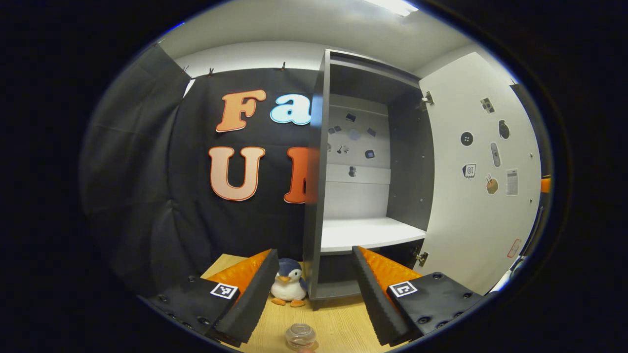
Distance from camera to the plush penguin at (289,288) minus distance to point (265,272): what is it in inches?
=> by 11.3 inches
I wonder if point (408,155) is further away from the camera than point (323,163).
=> Yes.
In this picture, how far from the camera is point (236,235) in inches?
=> Its depth is about 27.9 inches.
How far away from the viewer does point (272,66) sit in inches?
=> Depth: 31.4 inches.
What depth does the camera see point (400,137) at in inches?
=> The depth is 22.6 inches.
Work out how far point (379,175) is from the camera's viewpoint. Give it in inches.
=> I'd estimate 24.4 inches.
